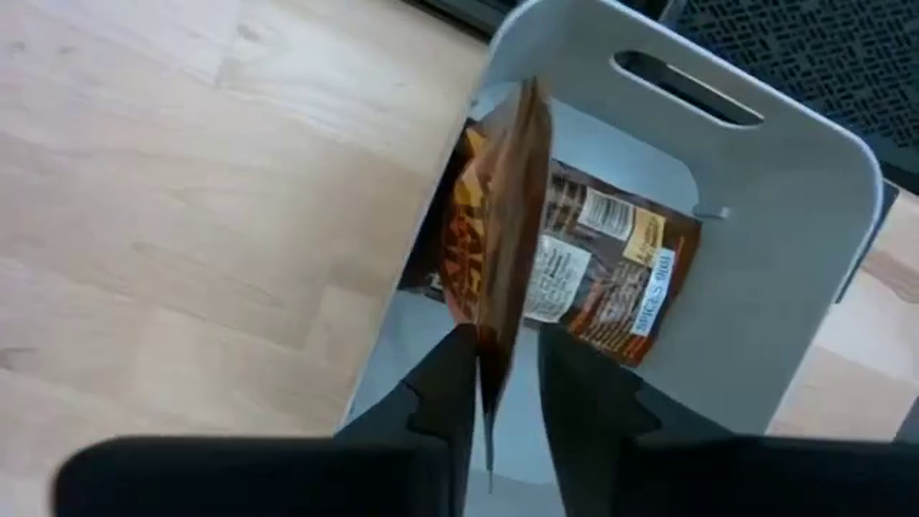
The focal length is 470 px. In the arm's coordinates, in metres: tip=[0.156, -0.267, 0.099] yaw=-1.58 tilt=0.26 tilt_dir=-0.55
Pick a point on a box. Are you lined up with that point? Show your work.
Box: pixel (675, 127)
Spot straight below the gripper: (455, 269)
Error right in the image: about 0.085 m
Error up in the image: about 0.061 m
Image right, in the arm's axes = (cos(yaw), sin(yaw)) = (cos(-1.58), sin(-1.58)) = (-0.009, -1.000)
Image up, in the arm's axes = (-sin(yaw), cos(yaw)) = (1.000, -0.009)
Move = error right * image right + error up * image up = 0.085 * (-0.009, -1.000) + 0.061 * (1.000, -0.009) = (0.060, -0.086) m
Target = tip + move = (0.156, -0.267) + (0.060, -0.086) = (0.216, -0.353) m
Length of the move = sqrt(0.060^2 + (-0.086)^2) = 0.105 m
Lined up (within 0.02 m)? 0.105 >= 0.02, so no
